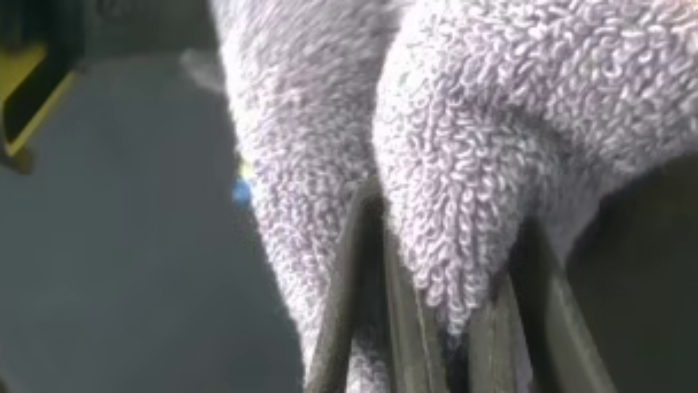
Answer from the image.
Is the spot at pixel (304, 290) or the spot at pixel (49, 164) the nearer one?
the spot at pixel (304, 290)
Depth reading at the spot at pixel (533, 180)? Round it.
12 cm
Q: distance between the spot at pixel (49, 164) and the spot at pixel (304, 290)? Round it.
48 cm
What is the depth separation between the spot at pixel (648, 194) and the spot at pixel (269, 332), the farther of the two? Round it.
10 cm
